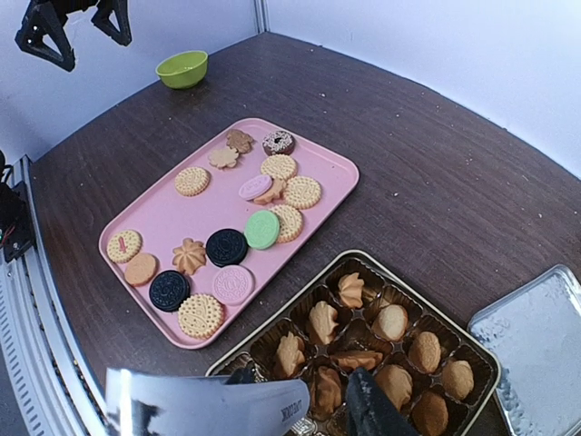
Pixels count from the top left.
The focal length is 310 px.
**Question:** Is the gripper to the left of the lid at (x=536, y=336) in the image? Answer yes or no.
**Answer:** yes

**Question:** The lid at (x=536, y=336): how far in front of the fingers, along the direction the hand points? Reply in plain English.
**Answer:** The lid at (x=536, y=336) lies ahead of the gripper tips, along the gripper axis, by 11.3 cm.

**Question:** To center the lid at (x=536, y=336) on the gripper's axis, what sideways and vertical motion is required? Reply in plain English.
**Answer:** The sideways and vertical offset from the gripper's axis to the lid at (x=536, y=336) is 26.4 cm to the right and 13.5 cm down.

